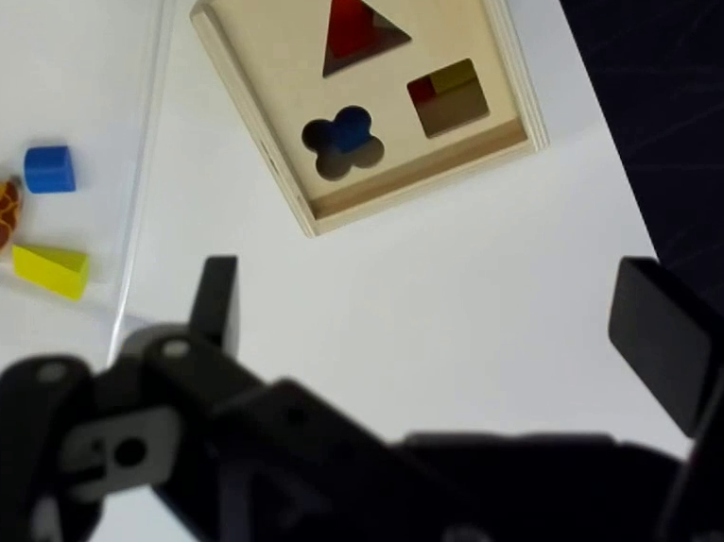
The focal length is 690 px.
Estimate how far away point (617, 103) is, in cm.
124.4
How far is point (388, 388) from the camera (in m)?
0.623
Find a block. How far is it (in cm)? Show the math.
Location: (50, 266)
Edge pixels: (14, 263), (87, 278)
Apparent size = sqrt((87 - 14)**2 + (278 - 263)**2) = 75 px
True size ~ 5.7 cm
Distance = focal length * true size / apparent size = 690 * 5.7 / 75 = 52.4 cm
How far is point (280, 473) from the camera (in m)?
0.084
